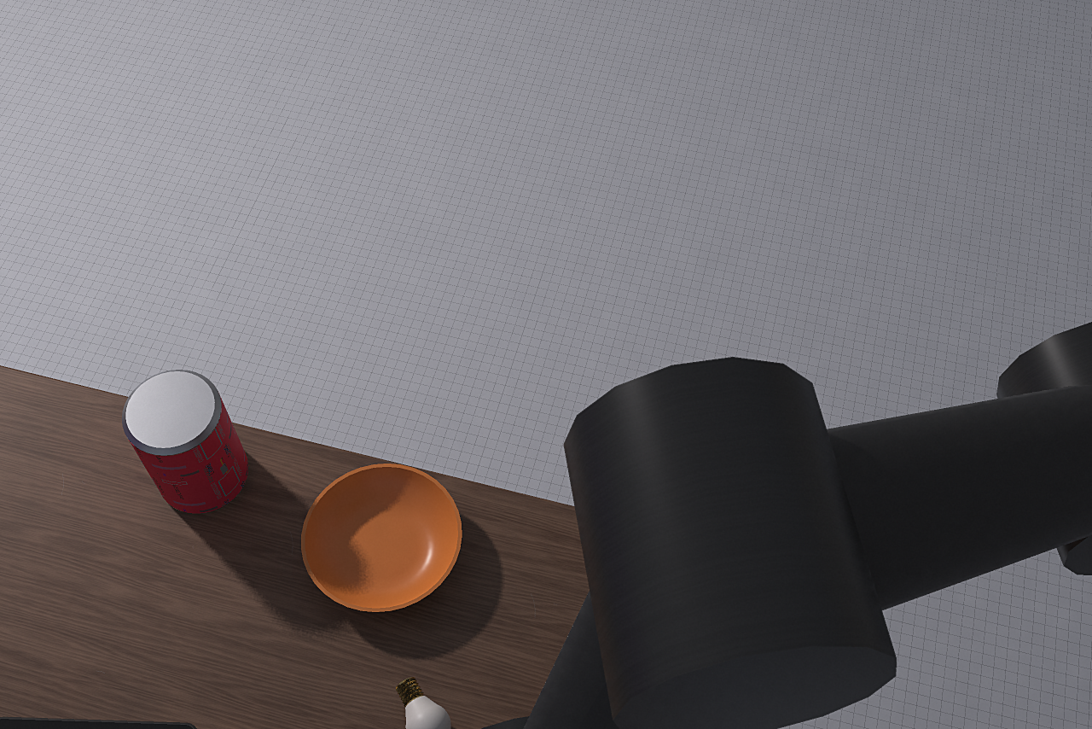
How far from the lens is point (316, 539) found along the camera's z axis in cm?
98.4

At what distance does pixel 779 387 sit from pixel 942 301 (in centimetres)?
177.6

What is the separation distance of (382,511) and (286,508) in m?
0.08

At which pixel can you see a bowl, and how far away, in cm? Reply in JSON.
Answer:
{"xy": [381, 537], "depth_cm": 99.9}

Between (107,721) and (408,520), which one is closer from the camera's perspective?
(107,721)

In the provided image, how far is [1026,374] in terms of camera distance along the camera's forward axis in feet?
2.24

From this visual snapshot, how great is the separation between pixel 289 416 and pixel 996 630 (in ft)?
3.68

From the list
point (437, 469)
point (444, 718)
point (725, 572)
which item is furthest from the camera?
point (437, 469)

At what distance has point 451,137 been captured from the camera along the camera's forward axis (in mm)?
2311

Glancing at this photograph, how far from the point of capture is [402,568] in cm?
98.5

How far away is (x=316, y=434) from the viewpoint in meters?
1.99

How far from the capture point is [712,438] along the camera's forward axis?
42.8 cm

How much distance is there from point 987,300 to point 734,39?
0.72m

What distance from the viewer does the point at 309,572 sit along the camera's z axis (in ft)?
3.14

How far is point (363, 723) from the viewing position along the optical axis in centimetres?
92.6

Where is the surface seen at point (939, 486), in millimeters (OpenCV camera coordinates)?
(155, 48, 494)

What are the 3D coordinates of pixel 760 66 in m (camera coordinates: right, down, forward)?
(0.412, -0.572, 2.406)

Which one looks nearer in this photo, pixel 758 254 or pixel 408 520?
pixel 408 520
